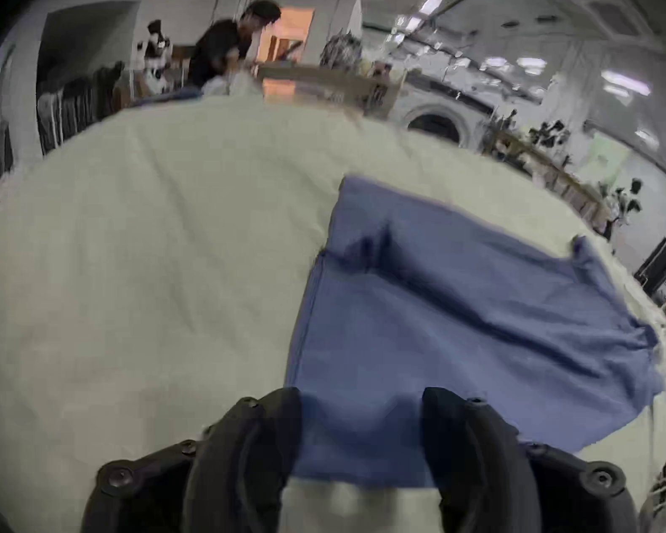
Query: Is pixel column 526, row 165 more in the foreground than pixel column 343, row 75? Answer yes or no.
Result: no
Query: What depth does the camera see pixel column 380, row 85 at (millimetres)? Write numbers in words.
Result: one thousand one hundred forty millimetres
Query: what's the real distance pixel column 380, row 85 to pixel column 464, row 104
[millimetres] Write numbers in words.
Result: four hundred ninety-nine millimetres
